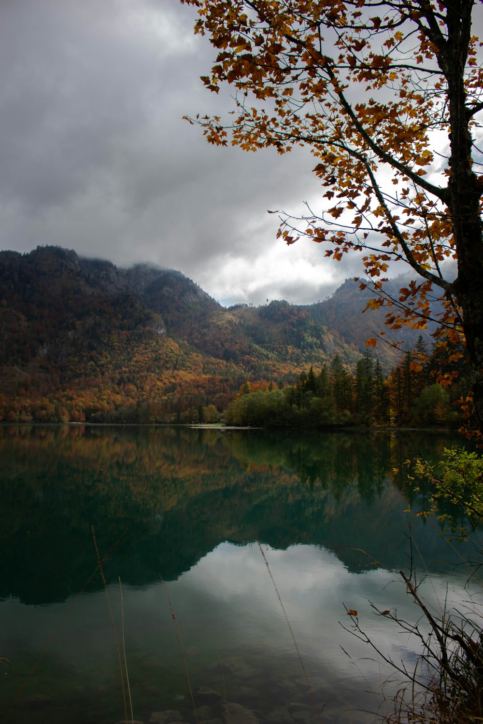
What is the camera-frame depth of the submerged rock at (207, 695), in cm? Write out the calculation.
Edge pixels: (194, 696), (222, 697)
Real size parallel to the image plane ≈ 35.6 cm
Apparent size = sqrt((222 - 194)^2 + (697 - 696)^2) = 28 px
Focal length ≈ 410 px
Depth = focal length * real size / apparent size = 410 * 35.6 / 28 = 521.3 cm
